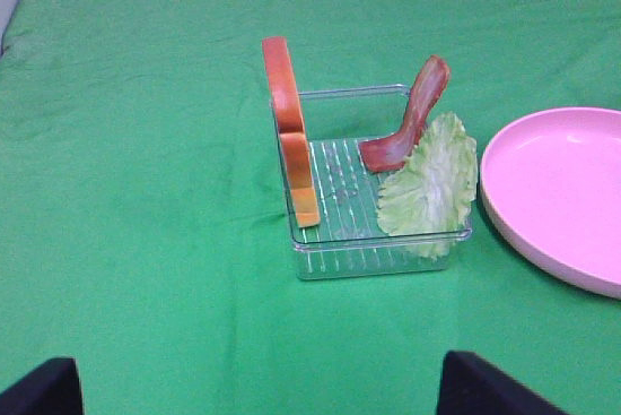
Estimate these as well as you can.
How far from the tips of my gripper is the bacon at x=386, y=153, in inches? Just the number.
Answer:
17.6
